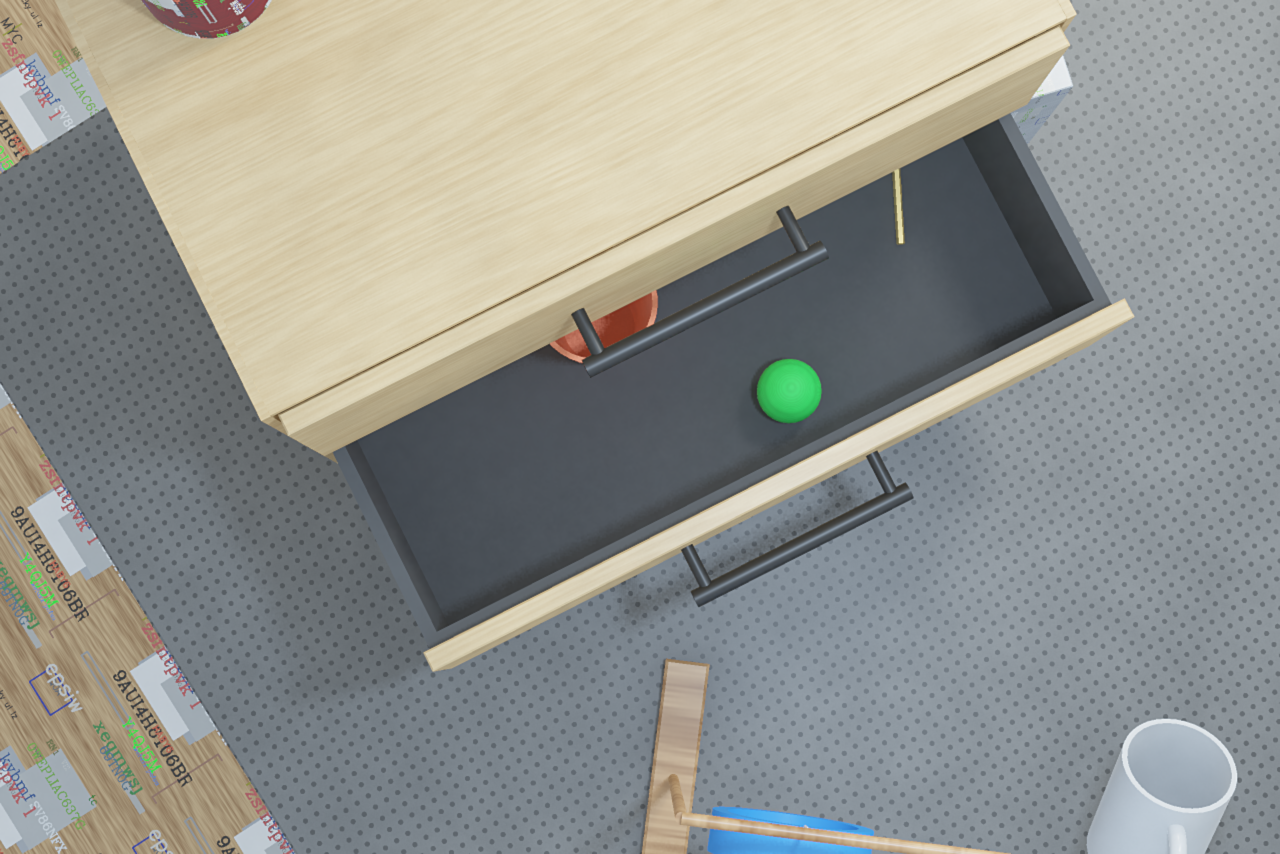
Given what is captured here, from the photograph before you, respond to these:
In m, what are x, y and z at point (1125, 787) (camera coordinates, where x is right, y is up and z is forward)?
(0.285, -0.211, 1.311)

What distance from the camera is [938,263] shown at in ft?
4.628

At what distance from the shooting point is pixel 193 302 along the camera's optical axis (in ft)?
5.113

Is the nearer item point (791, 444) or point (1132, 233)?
point (791, 444)

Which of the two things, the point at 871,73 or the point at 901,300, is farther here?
the point at 901,300

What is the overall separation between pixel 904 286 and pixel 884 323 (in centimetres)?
2.7

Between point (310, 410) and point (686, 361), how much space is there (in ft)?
1.109

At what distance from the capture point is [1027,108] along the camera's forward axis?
1420 millimetres

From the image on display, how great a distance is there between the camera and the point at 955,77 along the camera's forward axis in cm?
114.8

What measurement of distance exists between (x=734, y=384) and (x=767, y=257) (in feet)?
0.274

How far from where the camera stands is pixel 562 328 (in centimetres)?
123.6

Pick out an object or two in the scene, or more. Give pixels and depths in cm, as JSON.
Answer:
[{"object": "ball", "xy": [789, 391], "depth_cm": 136.3}]

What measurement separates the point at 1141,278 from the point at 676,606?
397 millimetres

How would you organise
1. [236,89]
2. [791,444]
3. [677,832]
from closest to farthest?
[236,89], [791,444], [677,832]

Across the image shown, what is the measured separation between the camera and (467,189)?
1.135 meters

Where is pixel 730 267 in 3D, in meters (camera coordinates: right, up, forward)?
(0.057, 0.101, 1.411)

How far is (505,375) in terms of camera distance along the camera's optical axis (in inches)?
55.29

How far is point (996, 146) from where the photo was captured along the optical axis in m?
1.347
